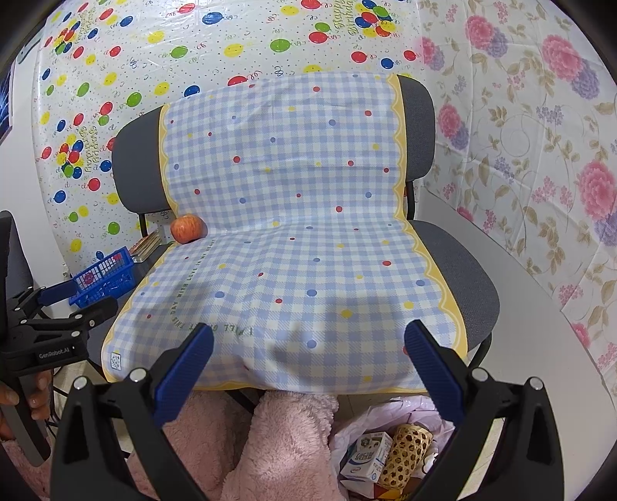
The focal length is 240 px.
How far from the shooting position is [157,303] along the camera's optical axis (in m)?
0.351

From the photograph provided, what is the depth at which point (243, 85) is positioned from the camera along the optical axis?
0.415 meters

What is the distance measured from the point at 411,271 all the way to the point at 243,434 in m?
0.436

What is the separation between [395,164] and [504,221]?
0.328m

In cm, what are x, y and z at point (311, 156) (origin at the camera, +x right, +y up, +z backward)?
(0.8, 22.2, -47.5)

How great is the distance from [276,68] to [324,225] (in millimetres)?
436

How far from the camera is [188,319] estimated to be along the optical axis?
30.9 cm

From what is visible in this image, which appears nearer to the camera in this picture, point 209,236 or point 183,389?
point 183,389

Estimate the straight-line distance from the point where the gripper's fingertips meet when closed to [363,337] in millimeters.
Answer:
174

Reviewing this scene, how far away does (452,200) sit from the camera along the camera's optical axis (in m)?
0.641

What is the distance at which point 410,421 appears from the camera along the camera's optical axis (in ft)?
1.189

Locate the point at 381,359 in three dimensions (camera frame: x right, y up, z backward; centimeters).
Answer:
(8.8, -11.9, -25.8)

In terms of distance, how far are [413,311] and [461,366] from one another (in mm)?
252

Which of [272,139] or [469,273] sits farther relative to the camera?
[272,139]

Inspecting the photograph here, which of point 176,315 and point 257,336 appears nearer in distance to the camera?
point 257,336

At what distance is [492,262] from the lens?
0.514m

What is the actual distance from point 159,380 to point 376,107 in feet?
1.832

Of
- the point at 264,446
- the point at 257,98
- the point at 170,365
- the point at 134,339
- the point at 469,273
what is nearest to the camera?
the point at 170,365

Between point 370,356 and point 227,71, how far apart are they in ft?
2.244

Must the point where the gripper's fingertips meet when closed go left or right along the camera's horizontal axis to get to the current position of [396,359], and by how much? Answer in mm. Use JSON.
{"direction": "right", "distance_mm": 106}

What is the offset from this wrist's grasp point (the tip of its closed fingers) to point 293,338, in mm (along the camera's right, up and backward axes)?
(-19, -61, -157)

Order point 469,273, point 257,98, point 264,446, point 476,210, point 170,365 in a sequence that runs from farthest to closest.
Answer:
point 476,210 → point 257,98 → point 469,273 → point 264,446 → point 170,365

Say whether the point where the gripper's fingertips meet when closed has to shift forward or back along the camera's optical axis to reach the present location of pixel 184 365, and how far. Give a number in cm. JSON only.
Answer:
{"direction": "back", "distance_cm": 5.4}

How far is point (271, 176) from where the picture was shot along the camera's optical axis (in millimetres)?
498

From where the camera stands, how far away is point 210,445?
10.97 inches

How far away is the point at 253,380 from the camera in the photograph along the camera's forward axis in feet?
0.939

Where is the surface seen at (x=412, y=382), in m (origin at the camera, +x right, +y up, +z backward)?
(0.140, -0.164, -0.266)
